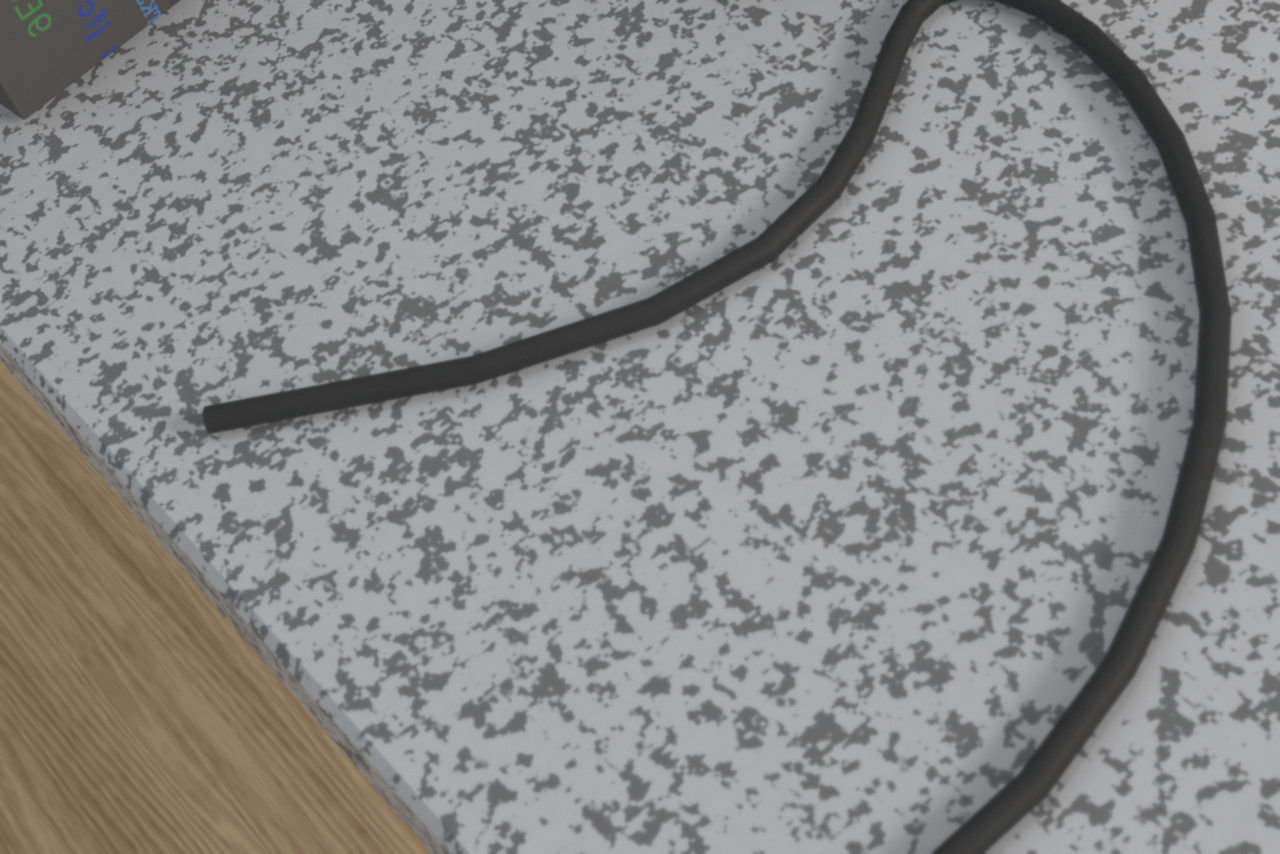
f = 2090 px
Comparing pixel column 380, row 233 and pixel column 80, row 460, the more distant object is pixel column 80, row 460.
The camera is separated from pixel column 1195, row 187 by 0.357 m.
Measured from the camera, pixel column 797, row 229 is 0.372 m away.
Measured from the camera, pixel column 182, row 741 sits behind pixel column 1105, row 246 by 0.929 m.
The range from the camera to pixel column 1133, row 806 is 0.296 m.
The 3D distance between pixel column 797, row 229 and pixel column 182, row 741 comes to 0.994 m.
